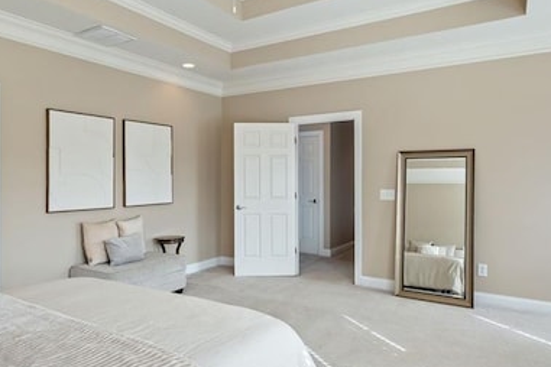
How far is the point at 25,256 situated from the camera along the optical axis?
3.45 metres

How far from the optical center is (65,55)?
3770 millimetres

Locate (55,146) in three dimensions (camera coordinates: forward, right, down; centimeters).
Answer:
(367, -212, -35)

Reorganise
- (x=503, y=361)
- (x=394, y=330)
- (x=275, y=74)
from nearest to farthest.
(x=503, y=361), (x=394, y=330), (x=275, y=74)

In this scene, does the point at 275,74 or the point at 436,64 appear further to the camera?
the point at 275,74

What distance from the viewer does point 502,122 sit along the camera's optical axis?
4204 millimetres

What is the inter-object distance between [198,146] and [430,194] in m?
2.98

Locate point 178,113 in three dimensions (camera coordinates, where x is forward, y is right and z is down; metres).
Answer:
(5.15, -1.29, -0.92)

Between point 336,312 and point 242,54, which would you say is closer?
point 336,312

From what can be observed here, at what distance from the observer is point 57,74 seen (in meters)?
3.70

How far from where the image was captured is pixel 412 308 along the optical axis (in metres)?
4.07

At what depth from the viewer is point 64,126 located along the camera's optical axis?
375 centimetres

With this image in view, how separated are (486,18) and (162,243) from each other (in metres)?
4.02

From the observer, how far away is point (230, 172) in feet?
19.1

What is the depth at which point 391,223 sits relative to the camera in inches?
186

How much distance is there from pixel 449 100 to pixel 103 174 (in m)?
3.77

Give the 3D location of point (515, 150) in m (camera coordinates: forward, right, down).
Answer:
(4.16, 2.34, -0.33)

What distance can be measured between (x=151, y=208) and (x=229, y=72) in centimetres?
199

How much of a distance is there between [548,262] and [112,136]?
14.9 ft

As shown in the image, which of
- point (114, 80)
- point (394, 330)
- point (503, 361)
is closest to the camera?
point (503, 361)

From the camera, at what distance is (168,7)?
12.2 feet

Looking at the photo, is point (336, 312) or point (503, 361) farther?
point (336, 312)

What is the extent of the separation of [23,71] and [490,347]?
14.8 ft
